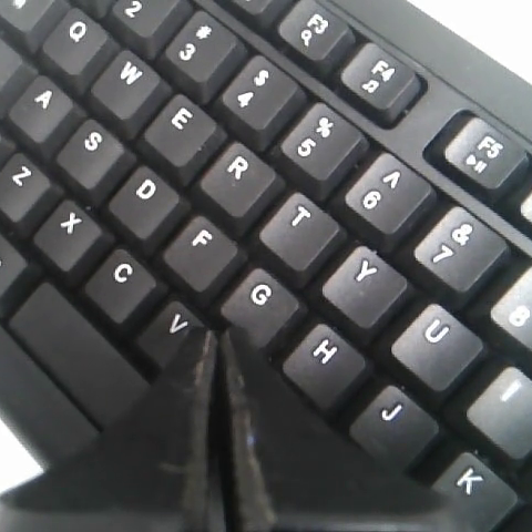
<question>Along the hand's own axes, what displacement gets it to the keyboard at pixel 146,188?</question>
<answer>The keyboard at pixel 146,188 is 17 mm left, 39 mm up and 31 mm forward.</answer>
